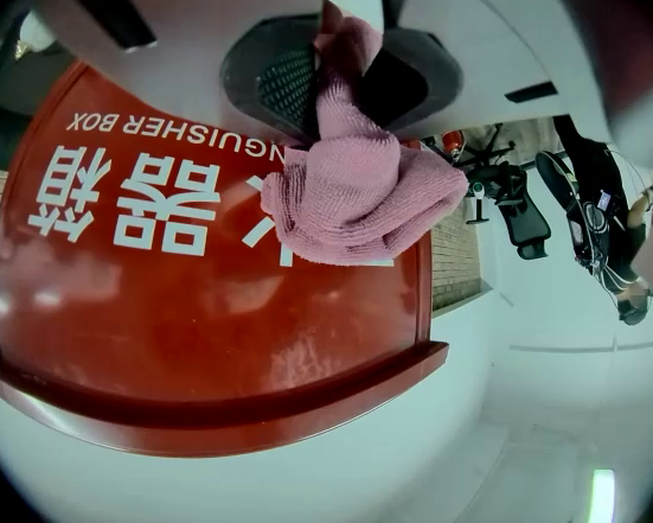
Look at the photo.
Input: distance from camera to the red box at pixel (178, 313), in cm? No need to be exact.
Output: 6 cm
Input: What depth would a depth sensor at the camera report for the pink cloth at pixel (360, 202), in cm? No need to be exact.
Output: 7 cm
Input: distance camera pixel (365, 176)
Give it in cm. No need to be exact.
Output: 6 cm
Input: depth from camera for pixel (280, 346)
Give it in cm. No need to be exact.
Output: 8 cm
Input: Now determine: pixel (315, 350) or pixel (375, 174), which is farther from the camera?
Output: pixel (315, 350)
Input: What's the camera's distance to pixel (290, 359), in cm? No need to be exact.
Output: 8 cm
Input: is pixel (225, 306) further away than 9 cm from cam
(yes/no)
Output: no
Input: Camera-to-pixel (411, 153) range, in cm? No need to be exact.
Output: 7 cm
